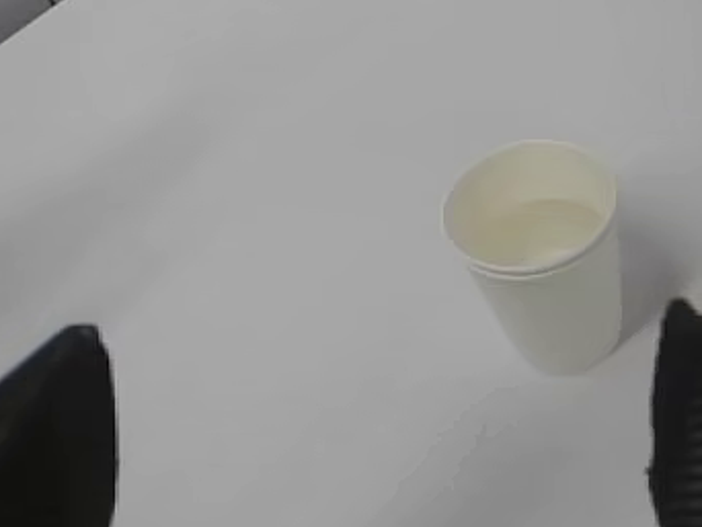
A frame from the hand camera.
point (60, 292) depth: 63 centimeters
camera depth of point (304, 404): 51 centimeters
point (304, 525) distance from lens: 47 centimeters
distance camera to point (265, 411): 52 centimeters
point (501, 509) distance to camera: 44 centimeters
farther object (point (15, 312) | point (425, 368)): point (15, 312)
